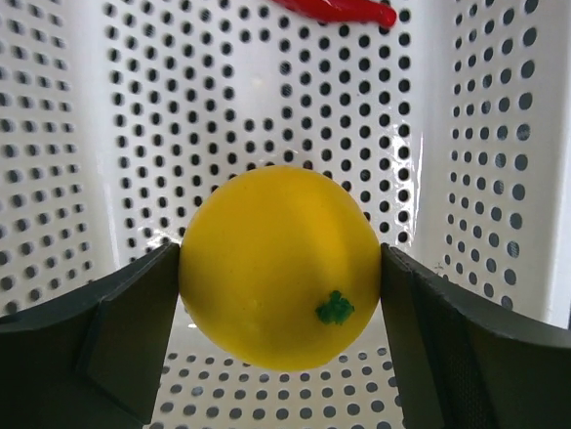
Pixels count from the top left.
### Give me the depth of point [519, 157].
148 mm

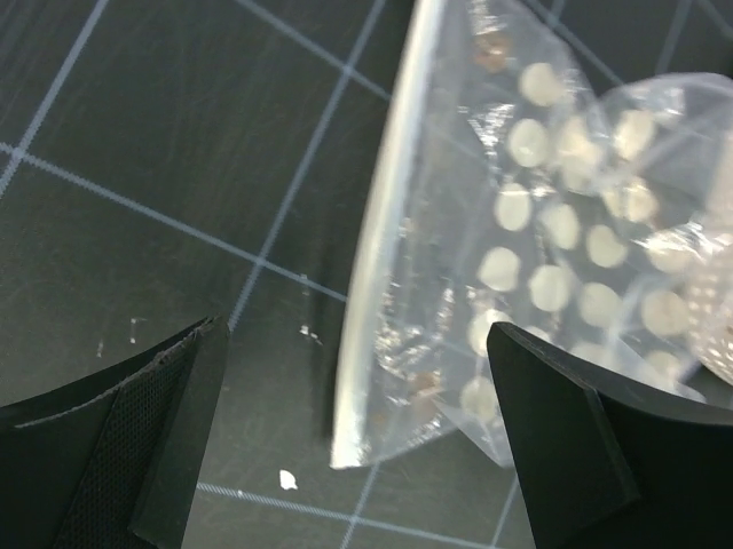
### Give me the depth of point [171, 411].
105 mm

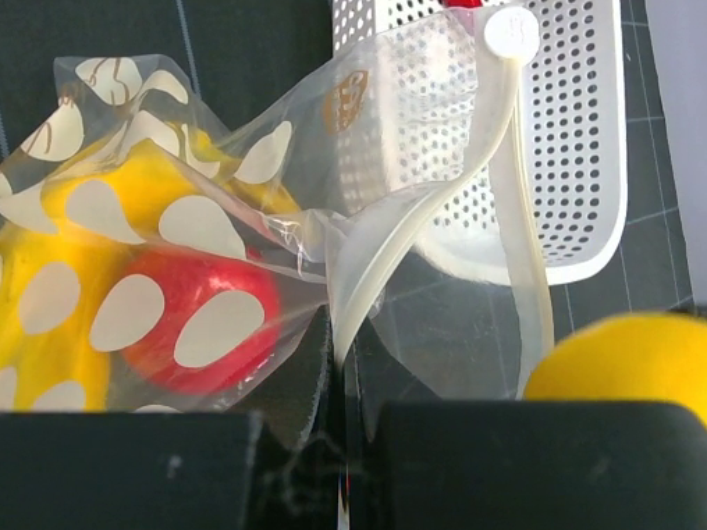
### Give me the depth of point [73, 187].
241 mm

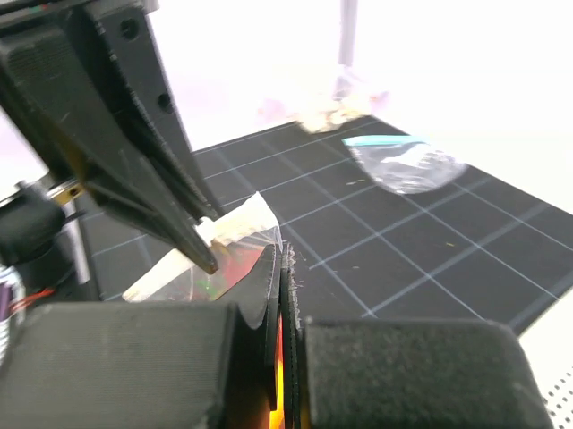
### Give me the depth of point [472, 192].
629 mm

